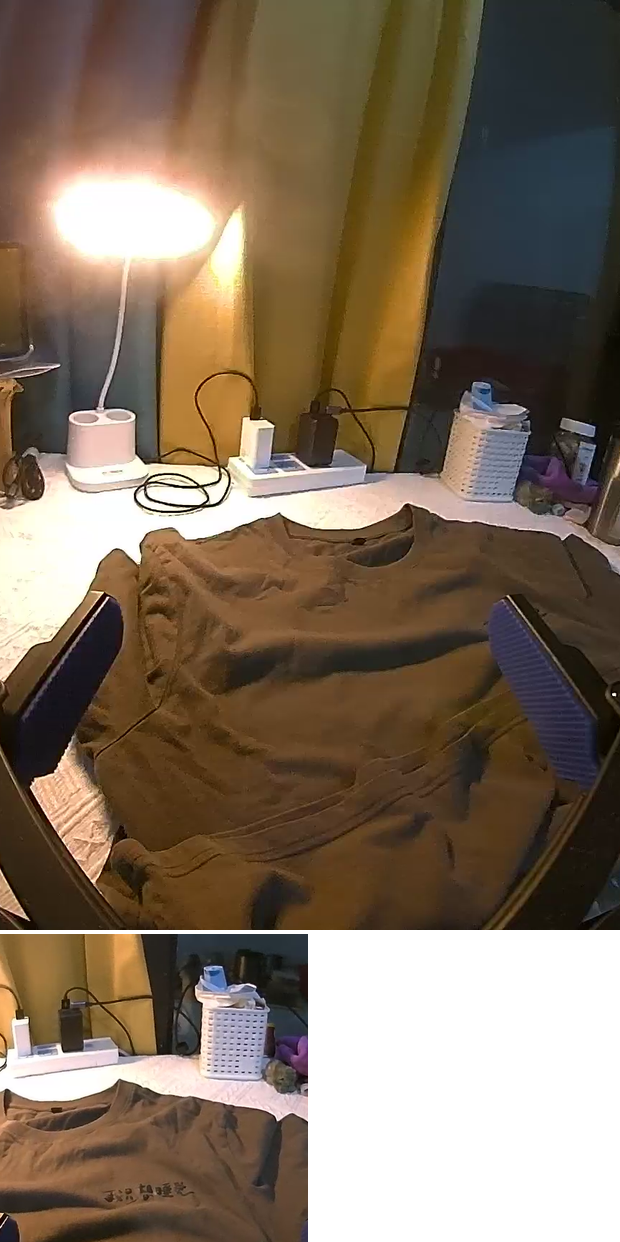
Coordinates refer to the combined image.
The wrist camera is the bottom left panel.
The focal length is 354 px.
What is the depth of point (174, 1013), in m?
0.582
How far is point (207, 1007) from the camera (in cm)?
48.9
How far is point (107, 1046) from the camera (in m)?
0.587
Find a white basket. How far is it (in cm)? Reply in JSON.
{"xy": [234, 1042], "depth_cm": 50.8}
